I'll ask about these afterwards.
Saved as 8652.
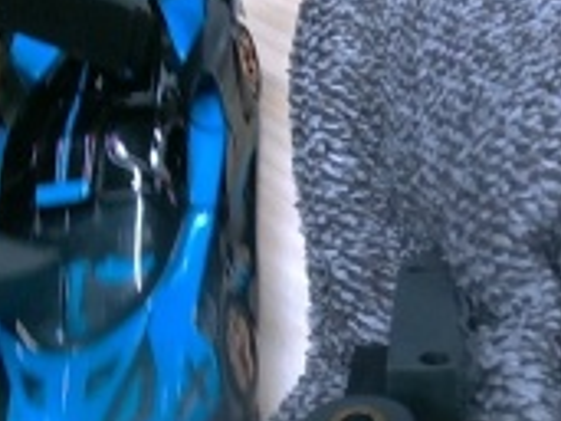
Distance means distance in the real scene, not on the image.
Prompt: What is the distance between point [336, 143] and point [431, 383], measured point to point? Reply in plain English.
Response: Straight line: 0.045 m.

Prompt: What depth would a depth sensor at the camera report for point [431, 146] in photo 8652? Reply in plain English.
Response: 0.088 m, roughly.

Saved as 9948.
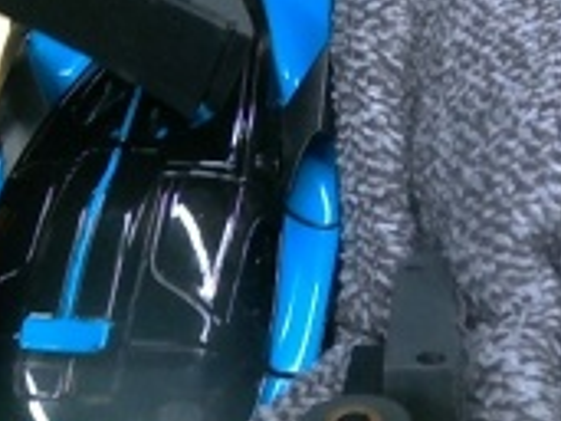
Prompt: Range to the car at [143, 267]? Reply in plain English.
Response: Roughly 0.103 m from the viewpoint.

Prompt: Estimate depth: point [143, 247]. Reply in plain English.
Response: Somewhere near 0.104 m.

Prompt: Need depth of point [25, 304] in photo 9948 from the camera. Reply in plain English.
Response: It's about 0.104 m away.

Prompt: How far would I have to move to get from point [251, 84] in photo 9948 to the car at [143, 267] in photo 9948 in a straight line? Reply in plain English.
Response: 0.035 m

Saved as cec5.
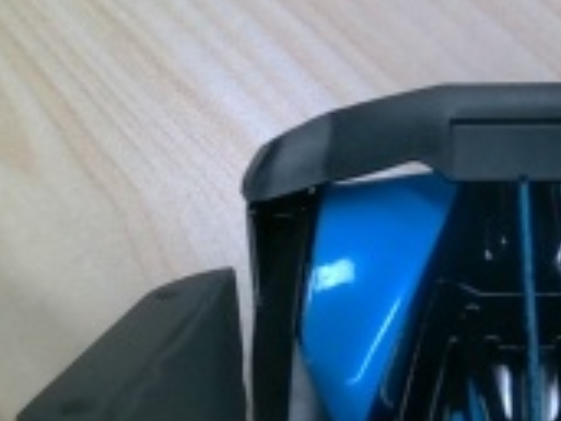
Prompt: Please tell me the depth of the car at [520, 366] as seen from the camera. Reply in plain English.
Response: 0.067 m.

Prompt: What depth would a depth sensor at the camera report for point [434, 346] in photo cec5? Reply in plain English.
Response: That's 0.070 m.

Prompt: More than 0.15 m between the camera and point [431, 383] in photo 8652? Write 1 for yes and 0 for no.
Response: 0

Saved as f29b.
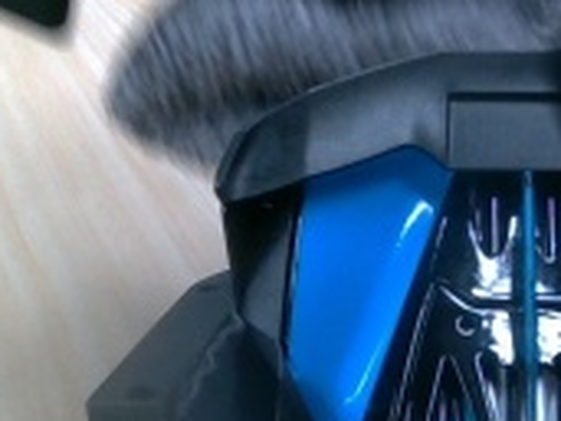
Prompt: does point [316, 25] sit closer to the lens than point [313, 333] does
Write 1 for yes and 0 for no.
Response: 0

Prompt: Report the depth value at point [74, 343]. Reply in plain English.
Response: Depth: 0.245 m.

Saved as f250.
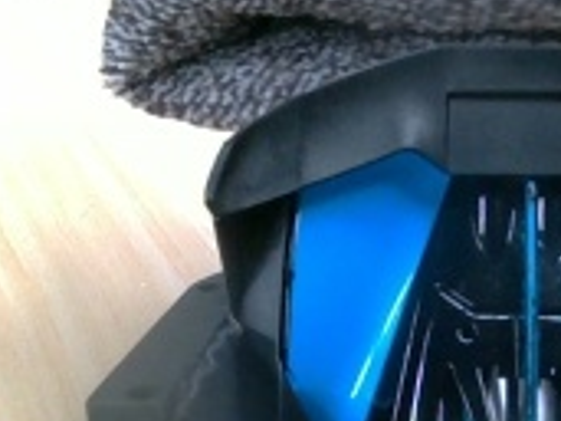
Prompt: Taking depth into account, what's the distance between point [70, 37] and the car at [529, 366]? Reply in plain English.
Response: They're about 0.355 m apart.

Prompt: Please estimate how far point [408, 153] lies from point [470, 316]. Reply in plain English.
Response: Around 0.019 m, point to point.

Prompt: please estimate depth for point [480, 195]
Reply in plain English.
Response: It's about 0.075 m away.

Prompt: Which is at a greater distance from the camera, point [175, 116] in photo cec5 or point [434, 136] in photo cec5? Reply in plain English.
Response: Point [175, 116] in photo cec5 is the farther one.

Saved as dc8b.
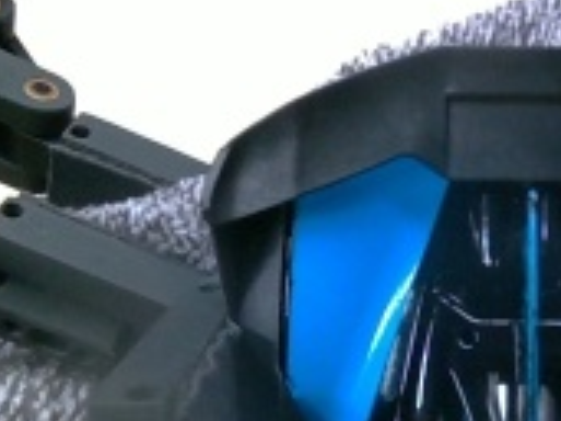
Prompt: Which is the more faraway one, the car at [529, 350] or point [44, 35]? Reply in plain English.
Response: Point [44, 35] lies farther out.

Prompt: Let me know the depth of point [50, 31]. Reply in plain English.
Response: It's 0.437 m away.

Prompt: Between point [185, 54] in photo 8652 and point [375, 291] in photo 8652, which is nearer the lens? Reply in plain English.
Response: Point [375, 291] in photo 8652, by the look of it.

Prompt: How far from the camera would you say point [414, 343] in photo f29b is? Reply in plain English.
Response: It's about 0.075 m away.

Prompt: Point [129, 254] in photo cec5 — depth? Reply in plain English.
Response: Depth: 0.130 m.

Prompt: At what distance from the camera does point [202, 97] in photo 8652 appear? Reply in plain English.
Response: Looks like 0.186 m.

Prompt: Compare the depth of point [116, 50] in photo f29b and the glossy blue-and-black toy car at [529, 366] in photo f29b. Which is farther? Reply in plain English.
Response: Point [116, 50] in photo f29b, it's more distant.

